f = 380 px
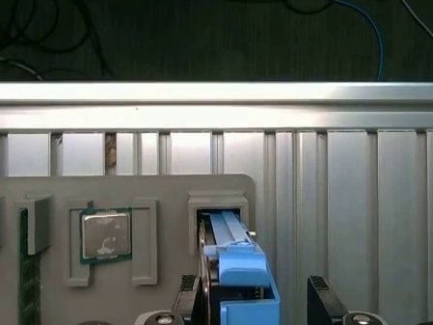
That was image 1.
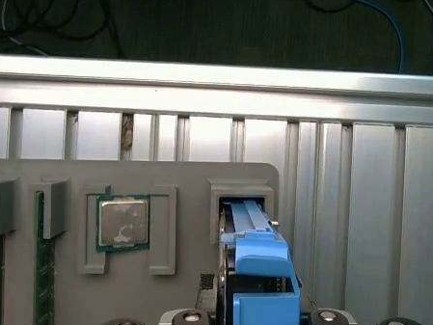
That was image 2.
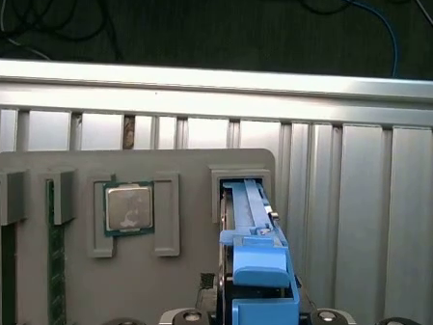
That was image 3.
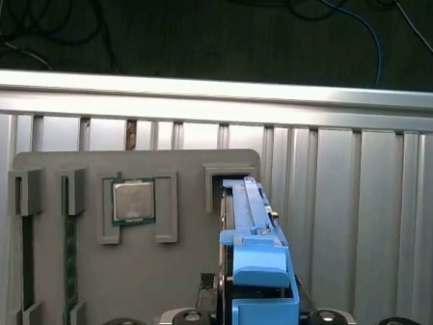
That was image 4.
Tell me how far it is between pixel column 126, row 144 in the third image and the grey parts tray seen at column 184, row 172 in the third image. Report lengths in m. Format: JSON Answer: {"answer_m": 0.049}
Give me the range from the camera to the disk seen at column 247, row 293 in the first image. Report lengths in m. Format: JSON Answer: {"answer_m": 0.138}
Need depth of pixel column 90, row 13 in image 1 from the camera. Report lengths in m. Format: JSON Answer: {"answer_m": 1.100}
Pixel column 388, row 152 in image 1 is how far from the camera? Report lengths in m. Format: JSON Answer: {"answer_m": 0.289}
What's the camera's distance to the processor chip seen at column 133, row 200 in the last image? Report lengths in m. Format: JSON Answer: {"answer_m": 0.317}
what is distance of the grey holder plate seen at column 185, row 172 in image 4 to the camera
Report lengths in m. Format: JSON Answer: {"answer_m": 0.325}
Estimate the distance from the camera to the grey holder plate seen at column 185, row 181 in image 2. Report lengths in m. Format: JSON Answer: {"answer_m": 0.269}
